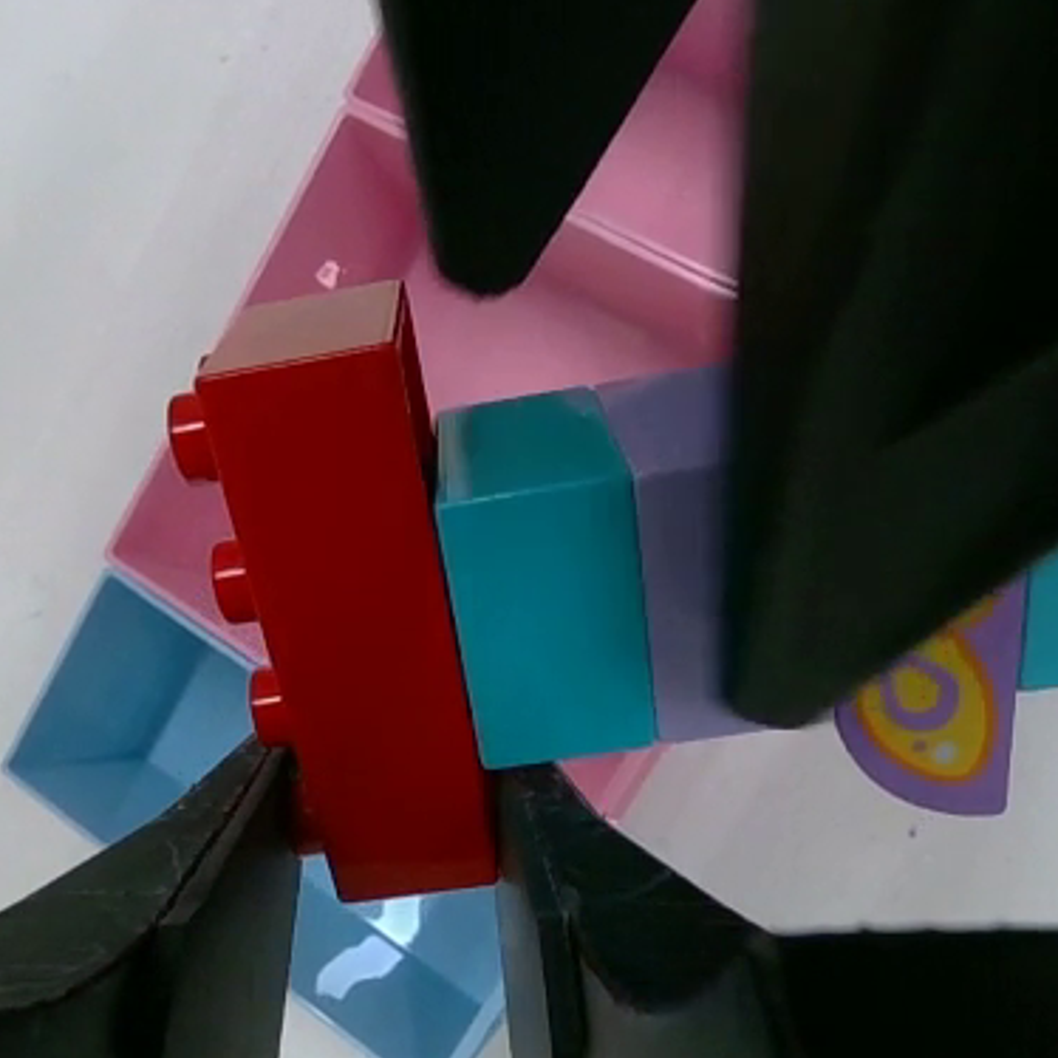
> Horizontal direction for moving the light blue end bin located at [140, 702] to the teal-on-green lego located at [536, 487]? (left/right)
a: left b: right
b
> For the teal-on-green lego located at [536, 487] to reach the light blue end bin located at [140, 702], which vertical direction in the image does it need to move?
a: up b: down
b
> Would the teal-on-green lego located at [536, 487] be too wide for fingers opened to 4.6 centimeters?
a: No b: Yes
a
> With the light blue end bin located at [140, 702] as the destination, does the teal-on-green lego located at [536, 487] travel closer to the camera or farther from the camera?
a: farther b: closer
a
